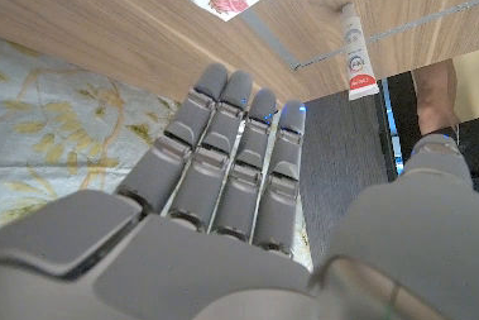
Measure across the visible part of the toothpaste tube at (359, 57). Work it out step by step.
True size ≈ 12.0 cm
Edge pixels: (354, 6), (363, 96)
Size in pixels = √((363 − 354)² + (96 − 6)²) = 90 px
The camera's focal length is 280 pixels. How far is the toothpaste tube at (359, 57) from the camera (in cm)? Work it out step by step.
Depth = focal length × true size ÷ size in pixels = 280 × 12.0 ÷ 90 = 37.3 cm
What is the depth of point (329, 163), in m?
1.862
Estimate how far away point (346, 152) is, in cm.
184.8
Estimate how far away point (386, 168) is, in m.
1.803
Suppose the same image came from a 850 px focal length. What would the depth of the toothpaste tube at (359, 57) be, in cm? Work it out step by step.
Depth = focal length × true size ÷ size in pixels = 850 × 12.0 ÷ 90 = 113.3 cm
